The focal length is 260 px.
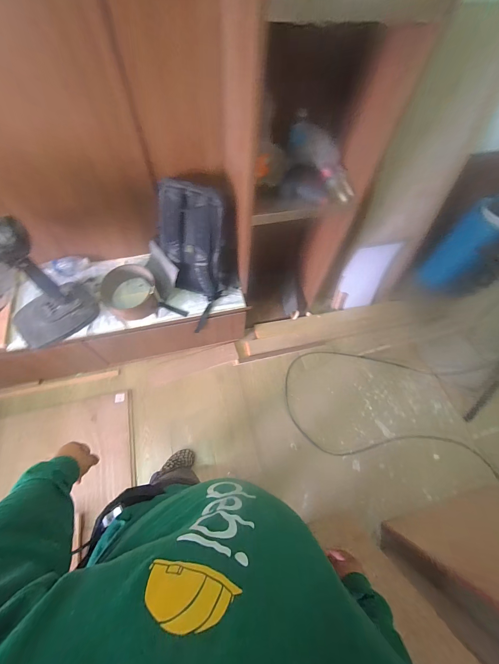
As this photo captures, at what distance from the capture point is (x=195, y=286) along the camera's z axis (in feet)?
3.974

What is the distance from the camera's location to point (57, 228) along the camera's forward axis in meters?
1.144

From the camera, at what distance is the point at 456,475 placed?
4.216 feet

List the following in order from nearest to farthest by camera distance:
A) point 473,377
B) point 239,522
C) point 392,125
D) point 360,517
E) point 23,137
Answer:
point 239,522, point 392,125, point 23,137, point 360,517, point 473,377

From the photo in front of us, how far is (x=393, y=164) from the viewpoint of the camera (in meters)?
1.178

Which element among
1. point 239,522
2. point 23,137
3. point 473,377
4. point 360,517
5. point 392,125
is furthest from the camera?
point 473,377

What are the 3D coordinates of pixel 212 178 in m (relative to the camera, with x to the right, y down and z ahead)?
(-0.160, -0.663, 1.126)

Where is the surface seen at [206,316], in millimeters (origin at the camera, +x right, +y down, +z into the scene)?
(-202, -73, 1228)

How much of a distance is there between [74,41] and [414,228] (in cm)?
152.6

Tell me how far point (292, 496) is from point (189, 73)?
1.679 meters

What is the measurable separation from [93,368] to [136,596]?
1634 millimetres

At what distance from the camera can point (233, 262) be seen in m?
1.312

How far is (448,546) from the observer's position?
1.152m

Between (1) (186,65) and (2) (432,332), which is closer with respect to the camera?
(1) (186,65)

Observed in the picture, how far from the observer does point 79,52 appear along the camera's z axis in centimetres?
69.2

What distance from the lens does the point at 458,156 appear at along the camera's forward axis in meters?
1.121

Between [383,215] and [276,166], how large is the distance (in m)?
0.679

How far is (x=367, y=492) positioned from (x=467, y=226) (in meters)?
1.552

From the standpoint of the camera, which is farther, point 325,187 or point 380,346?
point 380,346

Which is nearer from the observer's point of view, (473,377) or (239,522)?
(239,522)

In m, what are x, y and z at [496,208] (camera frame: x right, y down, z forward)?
(1.260, -0.631, 1.333)

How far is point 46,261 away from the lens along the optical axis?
1.204m

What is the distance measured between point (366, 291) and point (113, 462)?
5.592 ft
